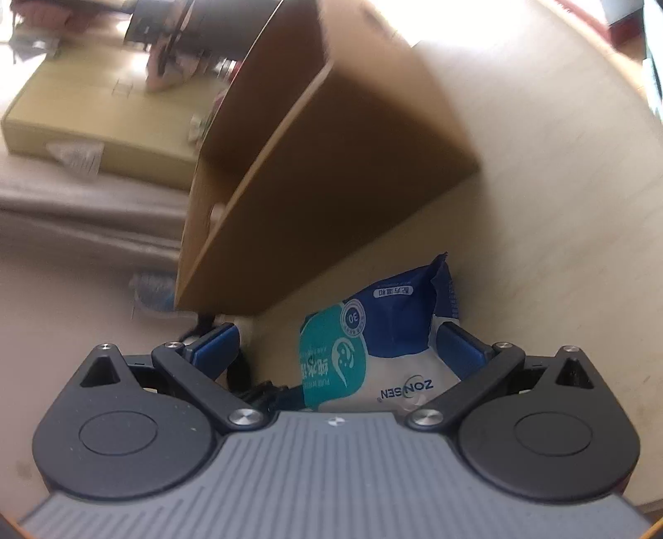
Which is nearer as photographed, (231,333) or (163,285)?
(231,333)

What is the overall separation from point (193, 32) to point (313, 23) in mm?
1160

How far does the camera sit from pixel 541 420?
0.051 meters

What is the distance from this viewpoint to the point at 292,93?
1.239 feet

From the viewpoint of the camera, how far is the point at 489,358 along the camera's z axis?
0.298ft

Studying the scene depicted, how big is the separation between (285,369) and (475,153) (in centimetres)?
28.9

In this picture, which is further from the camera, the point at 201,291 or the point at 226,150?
the point at 226,150

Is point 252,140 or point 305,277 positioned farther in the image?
point 252,140

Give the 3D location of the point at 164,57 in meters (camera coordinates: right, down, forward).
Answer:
(-0.804, -0.942, 1.029)

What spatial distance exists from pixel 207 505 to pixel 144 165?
158.2cm

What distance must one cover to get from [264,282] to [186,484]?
27.6cm

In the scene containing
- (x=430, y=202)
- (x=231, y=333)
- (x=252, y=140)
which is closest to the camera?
(x=231, y=333)

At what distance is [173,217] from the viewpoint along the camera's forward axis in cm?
116.9

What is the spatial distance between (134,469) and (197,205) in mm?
470

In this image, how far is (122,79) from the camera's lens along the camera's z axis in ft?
3.678

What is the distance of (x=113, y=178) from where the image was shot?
1.209 metres

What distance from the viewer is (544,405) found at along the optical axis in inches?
2.19

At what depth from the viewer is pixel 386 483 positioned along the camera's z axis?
0.042 m

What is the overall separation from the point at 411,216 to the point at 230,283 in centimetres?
18.9

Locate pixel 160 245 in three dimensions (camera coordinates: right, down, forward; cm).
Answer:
(-77.1, -7.2, 118.5)

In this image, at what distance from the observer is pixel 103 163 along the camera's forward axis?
1.132 meters

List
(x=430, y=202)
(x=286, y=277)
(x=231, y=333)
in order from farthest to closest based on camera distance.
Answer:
(x=286, y=277) > (x=430, y=202) > (x=231, y=333)

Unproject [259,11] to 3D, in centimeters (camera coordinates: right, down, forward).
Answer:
(-34.6, -109.1, 99.2)
